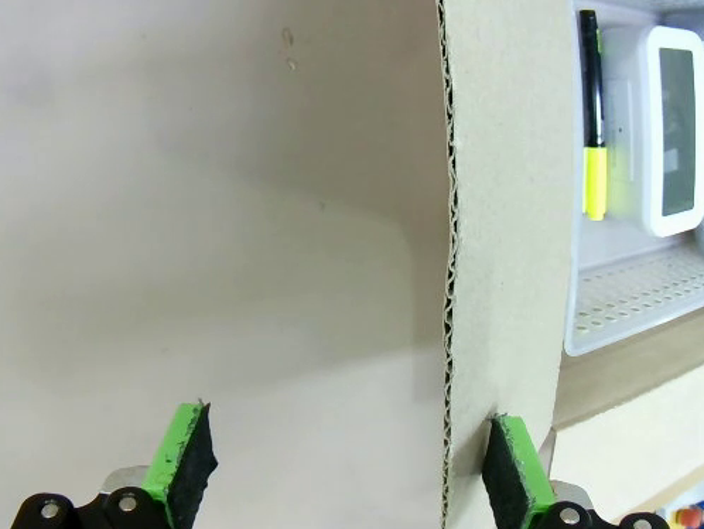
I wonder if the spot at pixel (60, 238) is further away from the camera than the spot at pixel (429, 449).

No

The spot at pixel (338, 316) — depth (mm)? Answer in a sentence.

Measured from the camera, the spot at pixel (338, 316) is 302 mm away.

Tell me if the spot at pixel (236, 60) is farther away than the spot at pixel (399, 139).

No

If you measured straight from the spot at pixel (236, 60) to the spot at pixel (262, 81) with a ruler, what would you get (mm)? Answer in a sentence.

The spot at pixel (236, 60) and the spot at pixel (262, 81) are 17 mm apart.

